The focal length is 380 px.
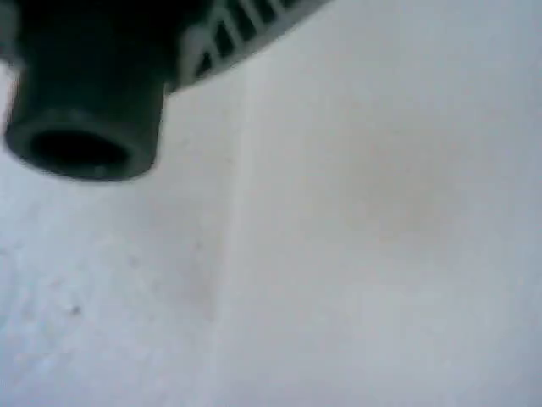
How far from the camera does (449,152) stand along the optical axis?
19.9cm

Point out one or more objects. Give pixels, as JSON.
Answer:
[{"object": "black sleeve", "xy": [85, 119]}]

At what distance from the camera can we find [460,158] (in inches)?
7.79

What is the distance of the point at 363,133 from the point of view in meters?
0.206

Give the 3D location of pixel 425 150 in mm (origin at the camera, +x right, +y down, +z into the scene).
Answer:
(76, -28, 200)

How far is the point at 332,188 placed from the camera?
206 mm

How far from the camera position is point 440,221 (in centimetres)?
19.7

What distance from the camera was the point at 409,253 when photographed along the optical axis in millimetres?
198

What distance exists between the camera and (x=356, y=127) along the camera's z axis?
0.679 feet

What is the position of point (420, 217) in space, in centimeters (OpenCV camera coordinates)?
(7.3, 0.7, 19.8)

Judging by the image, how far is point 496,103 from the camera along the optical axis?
0.198 meters
